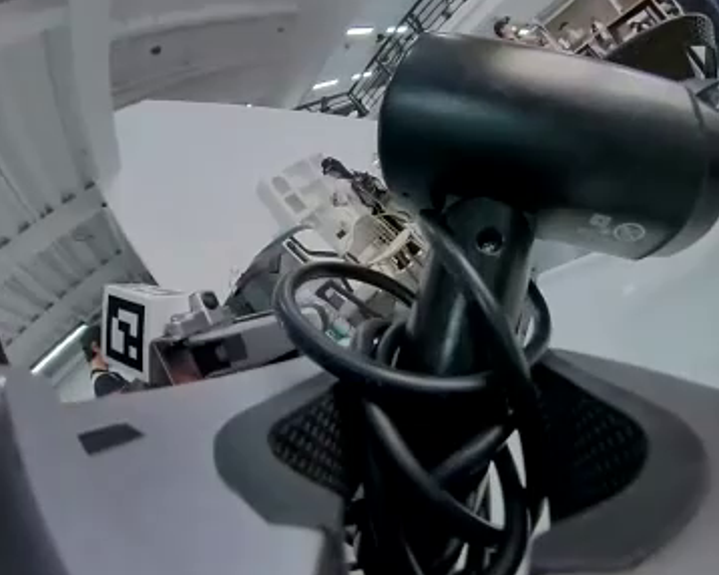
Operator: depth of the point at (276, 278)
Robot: 214 cm.
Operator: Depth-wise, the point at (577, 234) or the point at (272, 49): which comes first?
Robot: The point at (577, 234).
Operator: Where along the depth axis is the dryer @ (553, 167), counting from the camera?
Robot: 8 cm.
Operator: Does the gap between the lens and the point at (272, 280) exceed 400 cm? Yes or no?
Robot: No.
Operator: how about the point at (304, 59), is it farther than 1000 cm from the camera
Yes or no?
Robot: No.
